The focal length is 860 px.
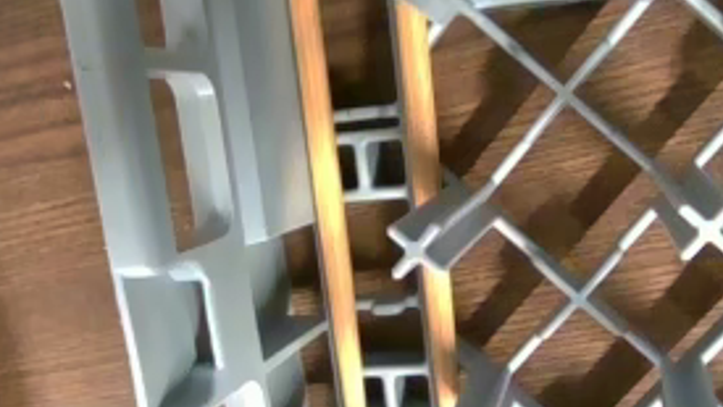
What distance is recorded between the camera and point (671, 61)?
22.7 centimetres

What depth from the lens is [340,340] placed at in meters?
0.244

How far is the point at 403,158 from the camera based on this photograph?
23.4 centimetres

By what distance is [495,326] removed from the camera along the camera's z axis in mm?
250

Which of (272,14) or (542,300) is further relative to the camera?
(542,300)

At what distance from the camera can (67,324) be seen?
0.291 metres

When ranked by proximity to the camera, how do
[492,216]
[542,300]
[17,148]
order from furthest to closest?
[17,148] → [542,300] → [492,216]

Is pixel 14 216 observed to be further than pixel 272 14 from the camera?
Yes

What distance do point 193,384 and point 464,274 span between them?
3.86 inches

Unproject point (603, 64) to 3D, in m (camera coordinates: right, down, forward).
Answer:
(0.066, -0.038, 0.232)

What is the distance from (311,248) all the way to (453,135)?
0.172 ft

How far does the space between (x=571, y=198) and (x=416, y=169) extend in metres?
0.046

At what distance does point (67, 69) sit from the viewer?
0.279 meters

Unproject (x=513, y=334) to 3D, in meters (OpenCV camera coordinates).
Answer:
(0.046, 0.039, 0.249)

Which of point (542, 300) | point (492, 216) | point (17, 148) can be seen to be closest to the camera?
point (492, 216)

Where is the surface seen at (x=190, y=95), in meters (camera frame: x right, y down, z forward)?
(-0.037, -0.023, 0.198)

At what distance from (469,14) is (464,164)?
0.148ft

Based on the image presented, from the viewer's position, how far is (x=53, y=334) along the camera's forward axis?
29.4 cm

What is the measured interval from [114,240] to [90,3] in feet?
0.139

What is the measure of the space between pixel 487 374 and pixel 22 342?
0.536 feet

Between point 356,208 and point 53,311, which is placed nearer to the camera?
point 356,208

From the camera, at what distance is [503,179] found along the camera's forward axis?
0.244m

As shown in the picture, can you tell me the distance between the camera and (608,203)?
237 millimetres
